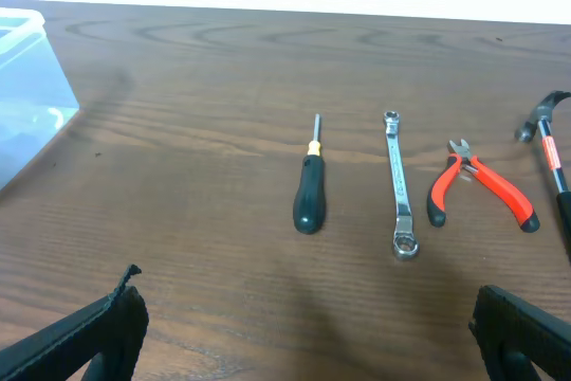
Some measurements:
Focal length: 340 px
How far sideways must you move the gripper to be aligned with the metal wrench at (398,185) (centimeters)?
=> 8 cm right.
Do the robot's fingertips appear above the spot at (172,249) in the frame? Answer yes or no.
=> No.
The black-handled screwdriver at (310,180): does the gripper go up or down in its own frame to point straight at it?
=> Down.
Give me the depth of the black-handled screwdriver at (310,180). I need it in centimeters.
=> ~28 cm.
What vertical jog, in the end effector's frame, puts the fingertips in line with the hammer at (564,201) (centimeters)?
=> 5 cm down.
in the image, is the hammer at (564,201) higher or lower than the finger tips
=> Higher.
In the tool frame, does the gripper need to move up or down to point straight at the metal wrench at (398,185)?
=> Down.
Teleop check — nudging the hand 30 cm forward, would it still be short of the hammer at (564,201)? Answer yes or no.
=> No.
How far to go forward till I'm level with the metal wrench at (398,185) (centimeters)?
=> ~19 cm.
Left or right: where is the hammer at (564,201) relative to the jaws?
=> Right.
